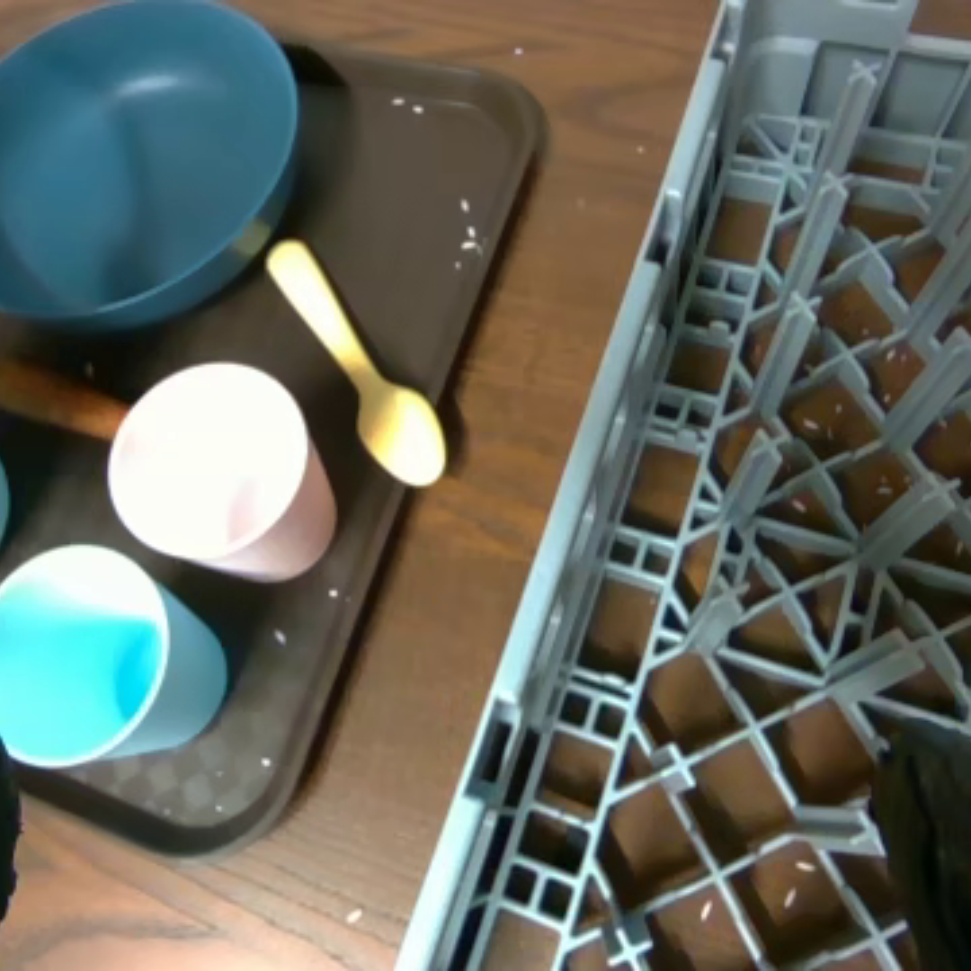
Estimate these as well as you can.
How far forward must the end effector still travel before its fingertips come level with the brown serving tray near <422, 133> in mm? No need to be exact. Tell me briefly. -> 433 millimeters ahead.
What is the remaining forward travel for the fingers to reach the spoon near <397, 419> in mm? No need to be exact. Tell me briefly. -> About 292 millimeters, forward only.
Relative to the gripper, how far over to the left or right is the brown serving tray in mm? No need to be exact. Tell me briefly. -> For the brown serving tray: 7 millimeters left.
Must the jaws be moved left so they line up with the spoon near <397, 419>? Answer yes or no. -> Yes
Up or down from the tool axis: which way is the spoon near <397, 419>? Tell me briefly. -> It's down.
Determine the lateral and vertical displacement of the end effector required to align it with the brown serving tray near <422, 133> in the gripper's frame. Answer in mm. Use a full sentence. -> It's 7 millimeters left and 46 millimeters up in the gripper's frame.
